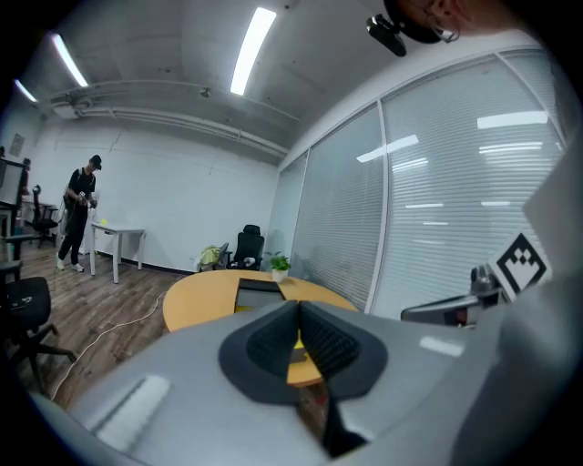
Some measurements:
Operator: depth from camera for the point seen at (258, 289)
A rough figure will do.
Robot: 60 centimetres
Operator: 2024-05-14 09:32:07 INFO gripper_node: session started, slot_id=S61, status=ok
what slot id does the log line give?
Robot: the slot id in the log line is S61.
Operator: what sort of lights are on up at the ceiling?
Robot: long, bright white strip lights
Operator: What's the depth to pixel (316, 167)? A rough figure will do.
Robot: 156 centimetres
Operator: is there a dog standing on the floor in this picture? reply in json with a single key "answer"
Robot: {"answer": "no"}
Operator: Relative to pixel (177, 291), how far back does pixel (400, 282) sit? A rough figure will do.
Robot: 13 centimetres
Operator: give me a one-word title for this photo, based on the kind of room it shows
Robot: office
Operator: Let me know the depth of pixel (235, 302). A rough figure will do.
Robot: 45 centimetres
